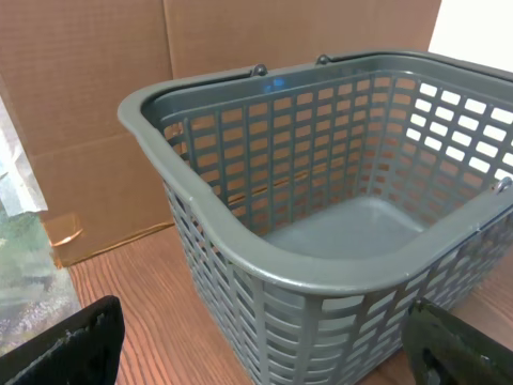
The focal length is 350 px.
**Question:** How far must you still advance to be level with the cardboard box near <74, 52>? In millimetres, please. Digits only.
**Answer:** 343

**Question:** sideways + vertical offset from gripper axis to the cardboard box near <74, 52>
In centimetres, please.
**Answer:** 21.0 to the left and 4.3 up

